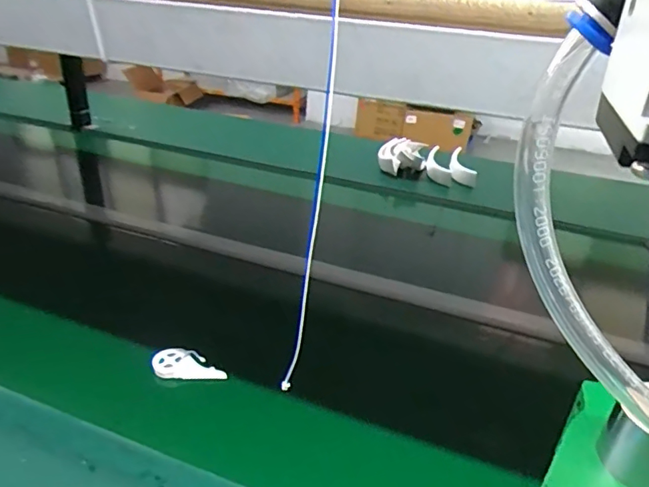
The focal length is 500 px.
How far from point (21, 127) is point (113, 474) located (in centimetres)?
172.7

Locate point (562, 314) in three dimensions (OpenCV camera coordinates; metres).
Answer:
(0.063, 0.019, 0.133)

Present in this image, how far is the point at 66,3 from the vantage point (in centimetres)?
33.8

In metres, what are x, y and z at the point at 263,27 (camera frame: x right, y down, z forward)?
(-0.036, -0.128, 0.294)

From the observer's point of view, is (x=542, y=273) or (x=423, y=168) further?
(x=423, y=168)

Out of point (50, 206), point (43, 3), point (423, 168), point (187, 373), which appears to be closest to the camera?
point (43, 3)

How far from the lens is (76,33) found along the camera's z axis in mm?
349

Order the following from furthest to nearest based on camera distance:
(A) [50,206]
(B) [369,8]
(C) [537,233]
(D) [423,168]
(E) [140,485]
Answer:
(D) [423,168], (A) [50,206], (E) [140,485], (B) [369,8], (C) [537,233]

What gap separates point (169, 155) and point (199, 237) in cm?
66.2

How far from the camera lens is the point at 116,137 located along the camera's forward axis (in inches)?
61.76

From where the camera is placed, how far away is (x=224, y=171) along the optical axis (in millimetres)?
1388

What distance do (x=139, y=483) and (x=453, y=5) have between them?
1.644 ft

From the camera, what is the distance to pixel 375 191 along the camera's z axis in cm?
131.6

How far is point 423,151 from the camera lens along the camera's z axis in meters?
1.369

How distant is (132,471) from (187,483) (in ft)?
0.194

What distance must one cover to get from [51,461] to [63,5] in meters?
0.436

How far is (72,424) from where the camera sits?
0.551m

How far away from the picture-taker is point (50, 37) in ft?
1.111

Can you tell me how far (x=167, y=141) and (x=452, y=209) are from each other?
3.089 feet

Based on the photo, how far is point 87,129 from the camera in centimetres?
159.0

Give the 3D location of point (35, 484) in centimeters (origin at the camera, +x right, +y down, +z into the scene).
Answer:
(-28.4, 23.7, 48.4)

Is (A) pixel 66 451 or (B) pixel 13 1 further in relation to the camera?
(A) pixel 66 451

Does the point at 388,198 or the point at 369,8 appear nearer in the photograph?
the point at 369,8
